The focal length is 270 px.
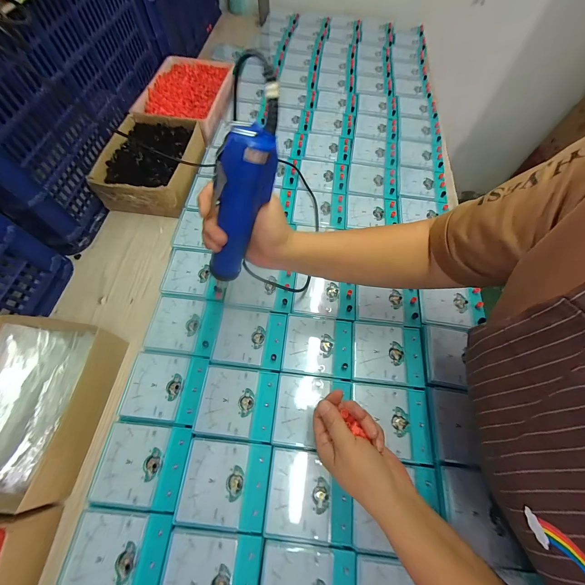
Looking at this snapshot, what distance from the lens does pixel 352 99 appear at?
0.783 meters

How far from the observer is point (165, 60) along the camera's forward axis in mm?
750

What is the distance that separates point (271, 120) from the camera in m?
0.227

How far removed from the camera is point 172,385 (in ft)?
1.384

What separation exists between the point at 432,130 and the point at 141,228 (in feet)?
2.523

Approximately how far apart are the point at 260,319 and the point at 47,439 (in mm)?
315

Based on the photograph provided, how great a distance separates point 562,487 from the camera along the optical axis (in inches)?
7.39

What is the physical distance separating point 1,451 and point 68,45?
675 mm

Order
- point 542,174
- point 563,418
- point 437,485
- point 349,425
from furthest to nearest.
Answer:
point 437,485, point 349,425, point 542,174, point 563,418

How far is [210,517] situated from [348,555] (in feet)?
0.583

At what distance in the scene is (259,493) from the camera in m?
0.361

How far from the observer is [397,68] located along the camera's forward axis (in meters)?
0.870

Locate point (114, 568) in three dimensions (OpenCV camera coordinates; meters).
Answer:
(-0.215, 0.332, 0.327)

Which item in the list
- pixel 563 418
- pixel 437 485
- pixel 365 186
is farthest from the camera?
pixel 365 186

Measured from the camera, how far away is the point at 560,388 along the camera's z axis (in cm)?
19.8

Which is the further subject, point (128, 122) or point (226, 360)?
point (128, 122)

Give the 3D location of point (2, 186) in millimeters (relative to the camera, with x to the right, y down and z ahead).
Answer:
(-451, -165, 423)

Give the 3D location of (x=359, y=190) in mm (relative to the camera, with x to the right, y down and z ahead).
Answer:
(154, -233, 618)

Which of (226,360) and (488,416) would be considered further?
(226,360)

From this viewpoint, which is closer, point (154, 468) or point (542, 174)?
point (542, 174)

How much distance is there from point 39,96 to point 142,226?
0.817 ft

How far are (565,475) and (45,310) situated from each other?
728 millimetres

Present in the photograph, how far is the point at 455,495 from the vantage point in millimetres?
359
